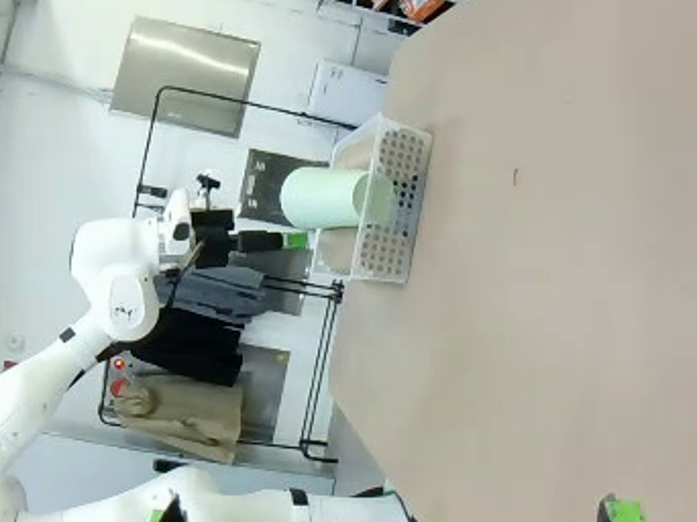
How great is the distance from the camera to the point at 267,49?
4142 mm

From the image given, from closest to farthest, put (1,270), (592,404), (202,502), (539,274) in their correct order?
(592,404), (539,274), (202,502), (1,270)

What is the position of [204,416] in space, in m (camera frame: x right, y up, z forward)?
(-0.816, -0.874, 4.066)

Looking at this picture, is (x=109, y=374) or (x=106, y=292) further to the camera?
(x=109, y=374)

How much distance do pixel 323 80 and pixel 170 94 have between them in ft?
2.862

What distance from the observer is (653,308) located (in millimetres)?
421

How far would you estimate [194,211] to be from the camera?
3.376 feet

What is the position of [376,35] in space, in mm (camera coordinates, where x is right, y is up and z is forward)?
(155, 1335, 4250)

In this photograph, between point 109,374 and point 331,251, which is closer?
point 331,251

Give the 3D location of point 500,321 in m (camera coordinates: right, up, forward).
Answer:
(0.132, -0.052, 0.634)

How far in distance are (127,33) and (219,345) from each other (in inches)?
73.45

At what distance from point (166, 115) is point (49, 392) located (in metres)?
3.278

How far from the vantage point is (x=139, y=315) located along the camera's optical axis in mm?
1033

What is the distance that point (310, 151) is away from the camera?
4222 mm

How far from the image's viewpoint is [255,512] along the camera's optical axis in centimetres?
100.8

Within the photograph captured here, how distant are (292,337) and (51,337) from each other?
1418 mm

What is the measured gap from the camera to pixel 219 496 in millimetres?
1001

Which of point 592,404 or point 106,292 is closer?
point 592,404

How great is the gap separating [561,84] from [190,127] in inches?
145.82

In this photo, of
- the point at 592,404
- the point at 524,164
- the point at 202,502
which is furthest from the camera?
the point at 202,502

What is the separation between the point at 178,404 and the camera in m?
4.062

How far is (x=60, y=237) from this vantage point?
13.135ft

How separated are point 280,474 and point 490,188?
3.726m
